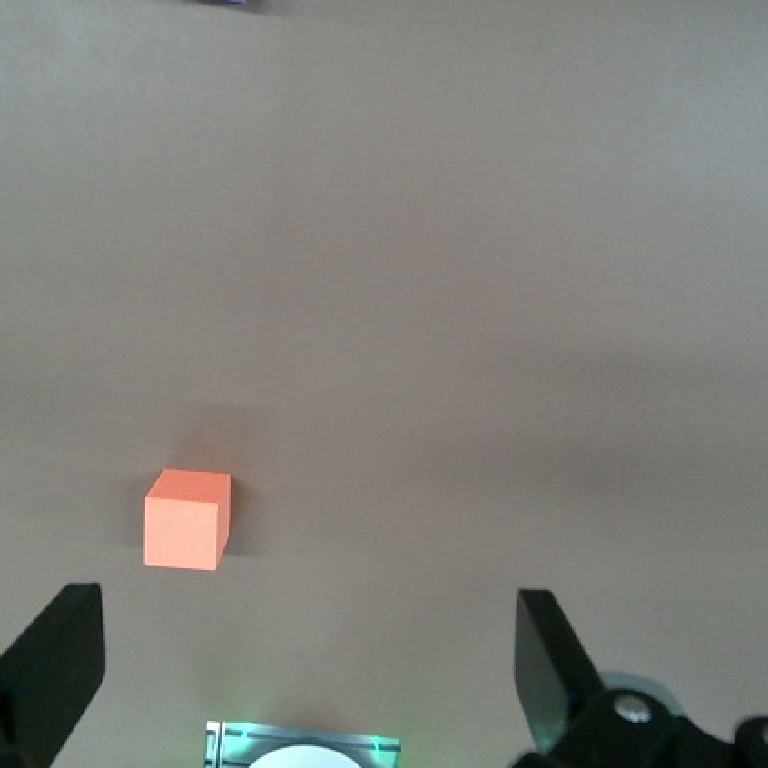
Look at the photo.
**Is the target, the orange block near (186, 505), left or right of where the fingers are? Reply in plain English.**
For alignment with the orange block near (186, 505), the direction of travel is left.

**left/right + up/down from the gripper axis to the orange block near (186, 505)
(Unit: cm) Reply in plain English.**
The in-plane displacement from the gripper axis to the orange block near (186, 505) amounts to 13 centimeters to the left and 12 centimeters down.

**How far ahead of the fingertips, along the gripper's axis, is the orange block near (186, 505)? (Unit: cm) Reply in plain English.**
Moving straight along its axis, the tool tip reaches the level of the orange block near (186, 505) after 40 centimeters.

